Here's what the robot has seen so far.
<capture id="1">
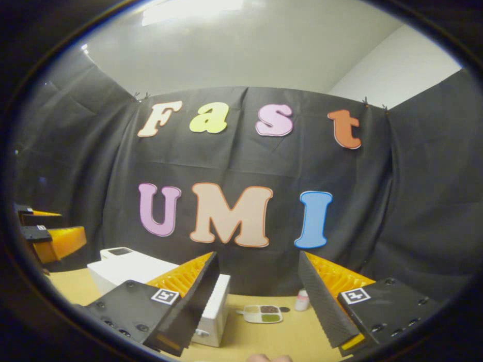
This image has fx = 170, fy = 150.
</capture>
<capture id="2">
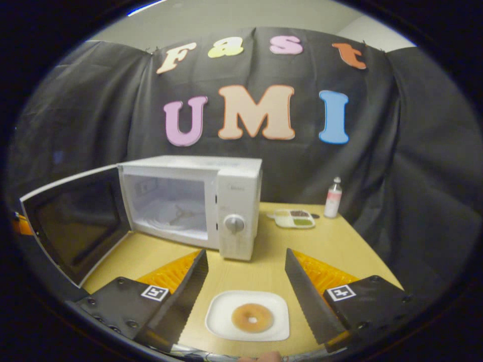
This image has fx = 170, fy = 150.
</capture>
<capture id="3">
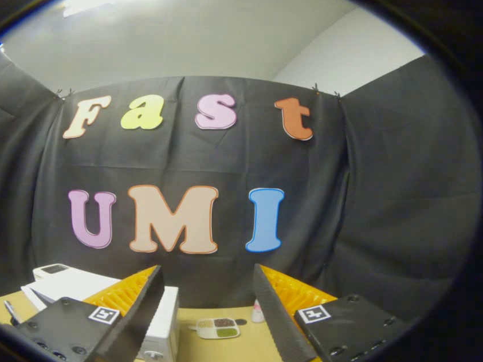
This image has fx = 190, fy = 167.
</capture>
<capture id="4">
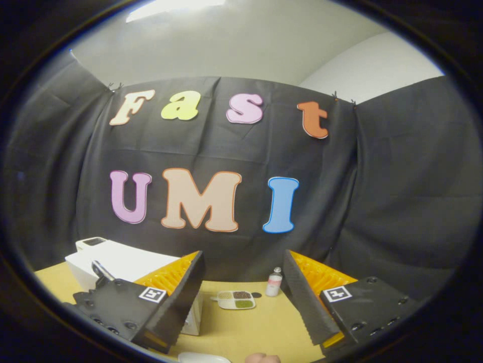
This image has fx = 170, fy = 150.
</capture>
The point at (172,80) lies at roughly 29 in from the camera.
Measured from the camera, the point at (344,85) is 36 in away.
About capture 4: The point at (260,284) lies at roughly 27 in from the camera.
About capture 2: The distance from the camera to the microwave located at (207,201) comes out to 15 in.
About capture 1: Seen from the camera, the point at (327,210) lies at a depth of 27 in.
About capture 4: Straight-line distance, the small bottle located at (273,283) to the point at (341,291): 27 in.
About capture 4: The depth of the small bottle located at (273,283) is 22 in.
